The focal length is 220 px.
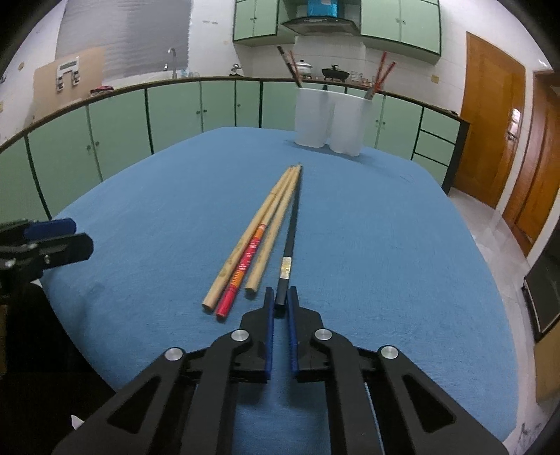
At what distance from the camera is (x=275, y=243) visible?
17.1cm

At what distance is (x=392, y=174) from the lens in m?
0.330

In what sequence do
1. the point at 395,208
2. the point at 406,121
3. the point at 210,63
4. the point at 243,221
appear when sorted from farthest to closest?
1. the point at 210,63
2. the point at 406,121
3. the point at 395,208
4. the point at 243,221

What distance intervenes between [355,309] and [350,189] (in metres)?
0.177

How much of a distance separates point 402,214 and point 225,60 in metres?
2.828

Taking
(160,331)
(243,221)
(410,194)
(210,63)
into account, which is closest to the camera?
(160,331)

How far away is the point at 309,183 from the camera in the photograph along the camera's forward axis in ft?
0.873

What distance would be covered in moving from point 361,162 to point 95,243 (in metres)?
0.421

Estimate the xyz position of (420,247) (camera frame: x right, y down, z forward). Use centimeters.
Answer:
(13.8, 0.9, 17.9)

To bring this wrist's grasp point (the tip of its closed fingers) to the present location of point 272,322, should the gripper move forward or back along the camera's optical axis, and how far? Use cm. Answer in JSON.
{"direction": "back", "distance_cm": 3.6}

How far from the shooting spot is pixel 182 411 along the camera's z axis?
0.048m

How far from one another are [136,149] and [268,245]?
1511 mm

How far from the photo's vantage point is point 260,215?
18.9cm

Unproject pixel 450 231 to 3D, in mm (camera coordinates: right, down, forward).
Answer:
(214, -9, 208)

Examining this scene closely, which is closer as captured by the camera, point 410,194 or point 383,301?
point 383,301

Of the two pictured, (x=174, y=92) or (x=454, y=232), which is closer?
(x=454, y=232)

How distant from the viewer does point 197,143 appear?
0.410 m

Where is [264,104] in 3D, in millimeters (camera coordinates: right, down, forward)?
(-176, -1496, 2062)

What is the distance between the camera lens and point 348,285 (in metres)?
0.142

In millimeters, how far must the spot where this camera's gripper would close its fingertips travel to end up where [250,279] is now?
23

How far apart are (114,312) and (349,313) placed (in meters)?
0.156

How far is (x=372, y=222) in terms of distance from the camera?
0.672ft

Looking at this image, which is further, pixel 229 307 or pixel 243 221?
pixel 243 221

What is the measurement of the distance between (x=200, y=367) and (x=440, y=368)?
13.6 centimetres

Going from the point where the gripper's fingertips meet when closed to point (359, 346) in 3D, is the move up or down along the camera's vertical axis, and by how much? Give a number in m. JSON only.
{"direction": "down", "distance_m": 0.025}

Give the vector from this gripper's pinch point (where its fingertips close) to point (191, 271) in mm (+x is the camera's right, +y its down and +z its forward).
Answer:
(-64, -13, 14)

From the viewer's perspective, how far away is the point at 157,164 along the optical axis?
316 mm
